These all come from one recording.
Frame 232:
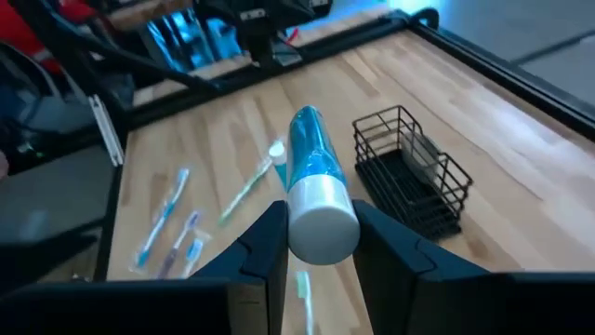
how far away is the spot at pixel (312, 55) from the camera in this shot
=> 0.721 m.
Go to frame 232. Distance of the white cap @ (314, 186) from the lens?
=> 0.099 m.
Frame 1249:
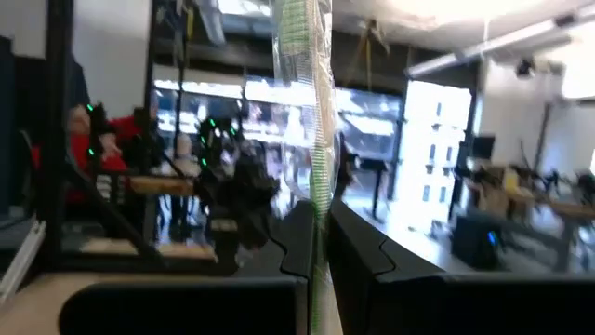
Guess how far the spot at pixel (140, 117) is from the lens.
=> 1.819 m.
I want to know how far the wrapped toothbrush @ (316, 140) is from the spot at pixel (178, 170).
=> 1.873 m.
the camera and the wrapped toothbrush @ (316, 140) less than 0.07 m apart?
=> No.
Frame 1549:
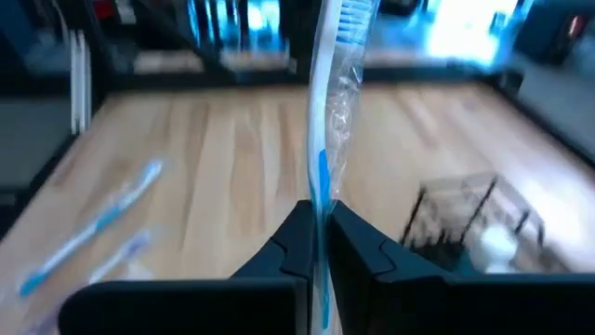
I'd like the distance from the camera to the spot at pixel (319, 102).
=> 0.105 m.
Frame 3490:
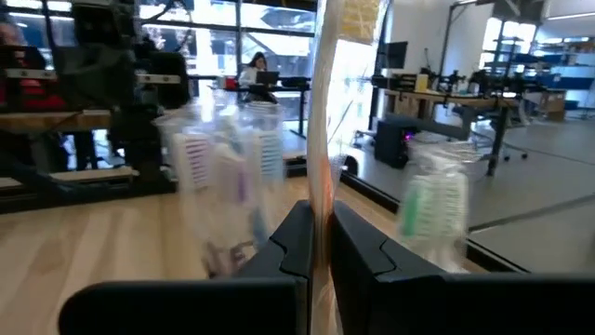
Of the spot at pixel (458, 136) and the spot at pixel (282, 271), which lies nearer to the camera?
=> The spot at pixel (282, 271).
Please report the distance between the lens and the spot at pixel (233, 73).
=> 4.490 m.
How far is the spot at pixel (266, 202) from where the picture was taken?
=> 0.173 m.
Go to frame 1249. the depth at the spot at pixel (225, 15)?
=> 4.175 m.
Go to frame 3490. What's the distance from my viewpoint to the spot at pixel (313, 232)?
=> 0.083 m.
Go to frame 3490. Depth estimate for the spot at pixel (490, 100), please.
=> 2.955 m.
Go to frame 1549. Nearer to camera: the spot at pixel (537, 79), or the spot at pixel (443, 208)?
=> The spot at pixel (443, 208).
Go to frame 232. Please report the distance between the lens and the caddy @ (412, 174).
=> 0.442 m.
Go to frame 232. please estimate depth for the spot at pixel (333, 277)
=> 0.377 m.
